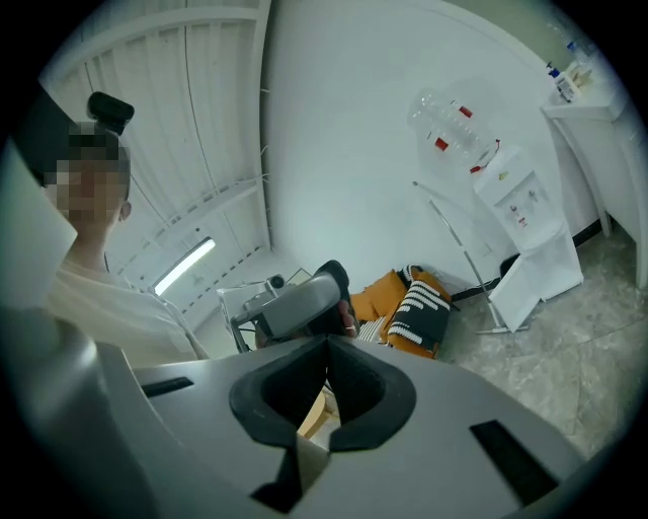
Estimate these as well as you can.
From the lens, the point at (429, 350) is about 86.4 cm away.
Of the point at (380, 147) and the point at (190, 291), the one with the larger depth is the point at (190, 291).
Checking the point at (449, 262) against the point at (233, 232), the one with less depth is the point at (449, 262).
